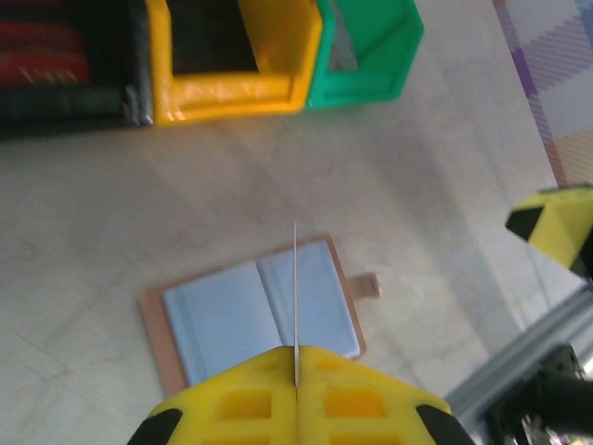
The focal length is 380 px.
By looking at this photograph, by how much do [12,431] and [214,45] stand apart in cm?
28.2

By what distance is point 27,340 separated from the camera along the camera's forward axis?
19.9cm

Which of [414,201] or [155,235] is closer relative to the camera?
[155,235]

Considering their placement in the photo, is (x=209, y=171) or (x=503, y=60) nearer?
(x=209, y=171)

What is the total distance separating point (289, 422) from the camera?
0.192 feet

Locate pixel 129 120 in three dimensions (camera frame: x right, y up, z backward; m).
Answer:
(-0.100, 0.061, -0.222)

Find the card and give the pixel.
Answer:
(296, 281)

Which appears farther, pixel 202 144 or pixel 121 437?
pixel 202 144

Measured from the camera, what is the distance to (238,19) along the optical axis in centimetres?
31.3

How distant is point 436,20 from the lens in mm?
502

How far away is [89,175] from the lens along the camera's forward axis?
0.234m

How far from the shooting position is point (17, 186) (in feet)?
0.695

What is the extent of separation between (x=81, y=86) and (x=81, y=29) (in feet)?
0.243

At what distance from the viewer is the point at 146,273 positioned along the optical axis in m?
0.238

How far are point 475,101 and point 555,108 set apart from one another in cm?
24.4

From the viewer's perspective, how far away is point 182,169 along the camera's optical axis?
0.267m

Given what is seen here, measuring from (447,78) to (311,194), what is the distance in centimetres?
29.2

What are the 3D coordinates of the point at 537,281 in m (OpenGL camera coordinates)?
(0.318, -0.079, -0.492)
